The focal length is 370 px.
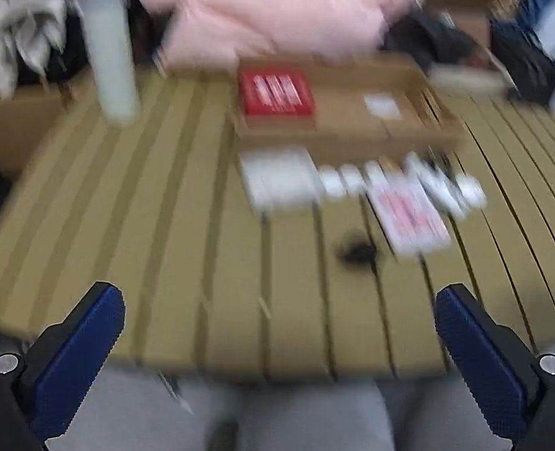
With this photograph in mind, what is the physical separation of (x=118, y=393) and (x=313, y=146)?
681mm

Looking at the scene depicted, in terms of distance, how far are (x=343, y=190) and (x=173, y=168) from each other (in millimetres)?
220

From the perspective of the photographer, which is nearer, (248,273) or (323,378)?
(323,378)

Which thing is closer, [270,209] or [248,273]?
[248,273]

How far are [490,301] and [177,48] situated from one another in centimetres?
60.0

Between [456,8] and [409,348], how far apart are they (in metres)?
0.766

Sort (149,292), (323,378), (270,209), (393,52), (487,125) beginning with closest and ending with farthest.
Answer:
1. (323,378)
2. (149,292)
3. (270,209)
4. (487,125)
5. (393,52)

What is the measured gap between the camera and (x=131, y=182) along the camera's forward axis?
0.445 m

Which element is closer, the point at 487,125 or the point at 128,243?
the point at 128,243

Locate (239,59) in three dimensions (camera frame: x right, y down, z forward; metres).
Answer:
(-0.061, -0.260, 0.537)

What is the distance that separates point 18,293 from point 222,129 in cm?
35.8

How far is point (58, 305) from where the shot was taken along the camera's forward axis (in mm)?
330

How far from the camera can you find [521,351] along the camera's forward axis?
70 millimetres

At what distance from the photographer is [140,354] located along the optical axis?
1.021ft

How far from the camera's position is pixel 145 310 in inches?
13.40

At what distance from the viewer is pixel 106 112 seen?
498mm

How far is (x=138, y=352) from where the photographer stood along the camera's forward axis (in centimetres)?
31.3

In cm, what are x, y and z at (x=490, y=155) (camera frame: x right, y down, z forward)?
(35.4, -10.6, 53.0)

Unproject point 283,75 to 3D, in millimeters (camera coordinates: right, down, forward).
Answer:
(9, -241, 558)

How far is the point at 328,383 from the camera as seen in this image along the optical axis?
1.010ft

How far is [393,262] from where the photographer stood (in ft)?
1.294

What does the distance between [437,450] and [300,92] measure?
503mm

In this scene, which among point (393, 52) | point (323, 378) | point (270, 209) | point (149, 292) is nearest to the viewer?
point (323, 378)
